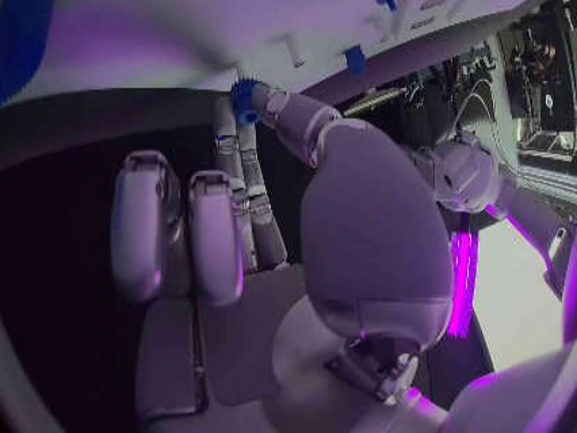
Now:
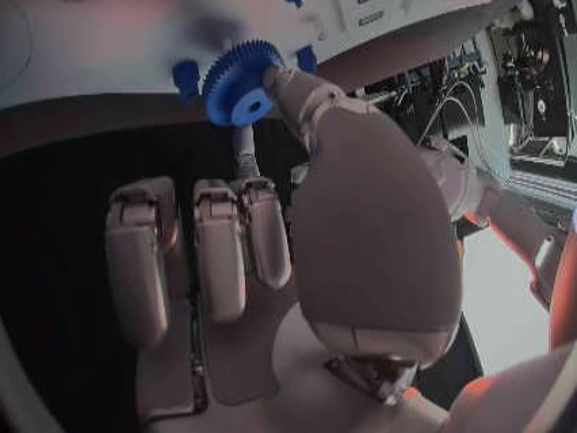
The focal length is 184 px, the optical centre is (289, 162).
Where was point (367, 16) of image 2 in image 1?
[421, 21]
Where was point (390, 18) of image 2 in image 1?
[437, 22]
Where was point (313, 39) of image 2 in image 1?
[370, 39]
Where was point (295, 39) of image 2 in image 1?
[352, 38]
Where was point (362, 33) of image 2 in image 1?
[409, 34]
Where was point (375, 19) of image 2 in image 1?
[426, 23]
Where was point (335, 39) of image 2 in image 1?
[383, 40]
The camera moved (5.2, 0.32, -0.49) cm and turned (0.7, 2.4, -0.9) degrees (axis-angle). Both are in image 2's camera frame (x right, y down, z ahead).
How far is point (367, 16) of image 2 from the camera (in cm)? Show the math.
In image 1: (421, 21)
Lens distortion: too large to triangulate
Estimated depth ≈ 14.4 cm
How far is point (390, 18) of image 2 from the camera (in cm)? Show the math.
In image 1: (437, 22)
Lens distortion: too large to triangulate
Estimated depth ≈ 15.7 cm
